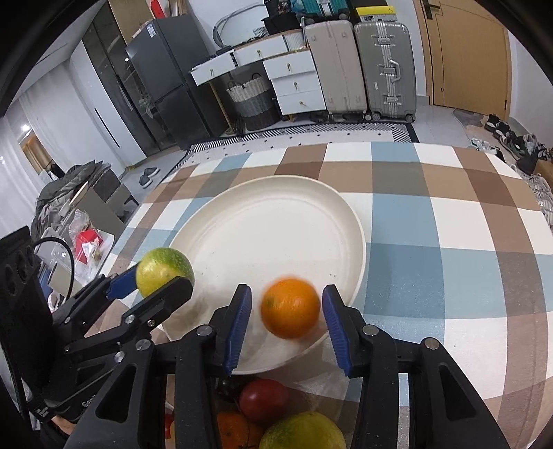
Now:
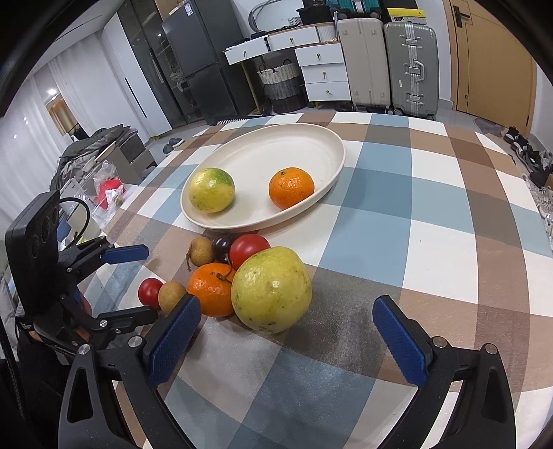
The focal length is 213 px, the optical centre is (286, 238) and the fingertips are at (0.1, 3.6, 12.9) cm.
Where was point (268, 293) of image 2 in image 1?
out of view
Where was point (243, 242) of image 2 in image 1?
[256, 394]
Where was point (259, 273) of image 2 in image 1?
out of view
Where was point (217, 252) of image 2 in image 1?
[222, 397]
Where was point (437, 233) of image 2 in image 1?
[471, 330]
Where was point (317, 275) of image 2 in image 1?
[345, 410]
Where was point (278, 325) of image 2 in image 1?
out of view
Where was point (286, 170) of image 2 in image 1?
[280, 286]
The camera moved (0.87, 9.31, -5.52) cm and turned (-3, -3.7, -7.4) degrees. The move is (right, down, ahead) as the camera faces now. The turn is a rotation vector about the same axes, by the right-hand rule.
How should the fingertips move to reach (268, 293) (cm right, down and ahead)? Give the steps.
In image 1: out of view, so can't triangulate
Depth ≈ 11.7 cm
Right of the camera = (x - centre x) · depth / focal length = (268 - 286) · 11.7 / 213 = -1.0 cm
Down from the camera = (y - centre y) · depth / focal length = (293 - 238) · 11.7 / 213 = 3.0 cm
From the fingertips = (right, down, depth) - fingertips = (-1.0, 3.0, 11.7) - (0.1, 3.6, 12.9) = (-1.1, -0.6, -1.2) cm
Would closing now pinch that exact spot? yes
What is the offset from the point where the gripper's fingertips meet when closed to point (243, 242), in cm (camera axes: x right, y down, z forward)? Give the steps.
In image 1: (256, 394)
Lens distortion: too large to triangulate
Depth ≈ 17.1 cm
Right of the camera = (x - centre x) · depth / focal length = (243 - 286) · 17.1 / 213 = -3.5 cm
Down from the camera = (y - centre y) · depth / focal length = (242 - 238) · 17.1 / 213 = 0.3 cm
From the fingertips = (right, down, depth) - fingertips = (-3.5, 0.3, 17.1) - (0.1, 3.6, 12.9) = (-3.6, -3.3, 4.2) cm
Would closing now pinch that exact spot? no
